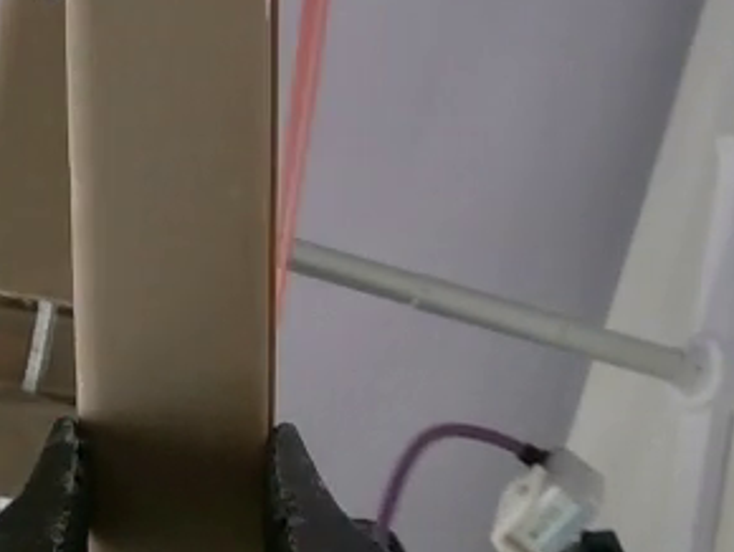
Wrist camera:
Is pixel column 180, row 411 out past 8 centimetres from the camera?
Yes.

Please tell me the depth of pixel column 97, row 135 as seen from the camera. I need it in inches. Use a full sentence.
The depth of pixel column 97, row 135 is 5.0 inches.

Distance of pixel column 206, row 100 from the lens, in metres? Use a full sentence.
The camera sees pixel column 206, row 100 at a depth of 0.128 metres.

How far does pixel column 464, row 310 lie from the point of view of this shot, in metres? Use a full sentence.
The z-distance from the camera to pixel column 464, row 310 is 0.674 metres.

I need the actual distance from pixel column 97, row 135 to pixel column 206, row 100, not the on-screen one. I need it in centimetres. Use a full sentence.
The distance separating pixel column 97, row 135 and pixel column 206, row 100 is roughly 1.5 centimetres.

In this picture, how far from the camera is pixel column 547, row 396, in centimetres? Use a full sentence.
The camera sees pixel column 547, row 396 at a depth of 100.0 centimetres.

